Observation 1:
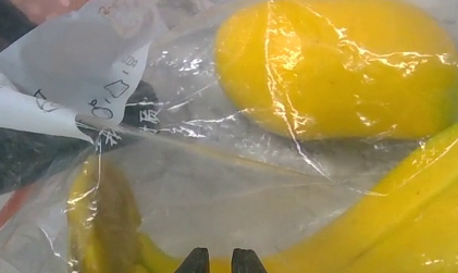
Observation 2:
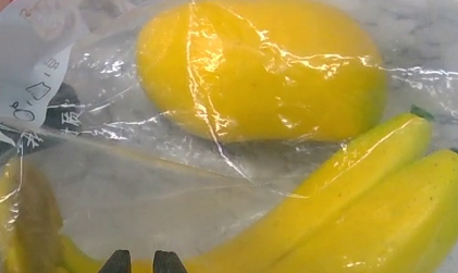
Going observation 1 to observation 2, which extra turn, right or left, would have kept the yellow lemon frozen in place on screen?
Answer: Left
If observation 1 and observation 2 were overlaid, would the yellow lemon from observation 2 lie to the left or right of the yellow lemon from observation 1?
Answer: Left
